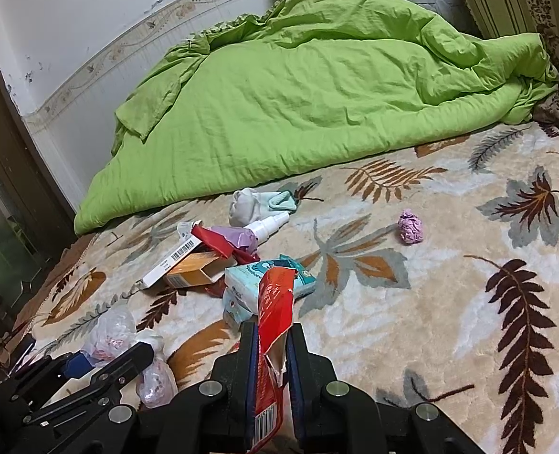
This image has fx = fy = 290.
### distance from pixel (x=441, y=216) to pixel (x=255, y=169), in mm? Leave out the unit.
352

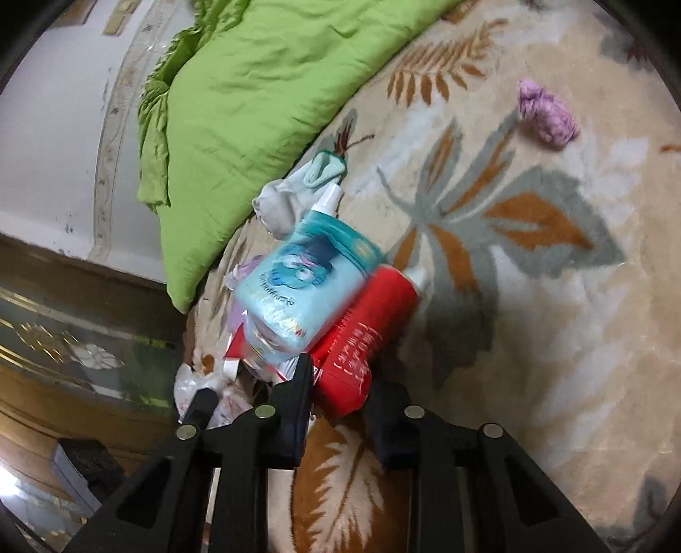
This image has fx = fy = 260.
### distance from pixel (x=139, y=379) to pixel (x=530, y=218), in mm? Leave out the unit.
1149

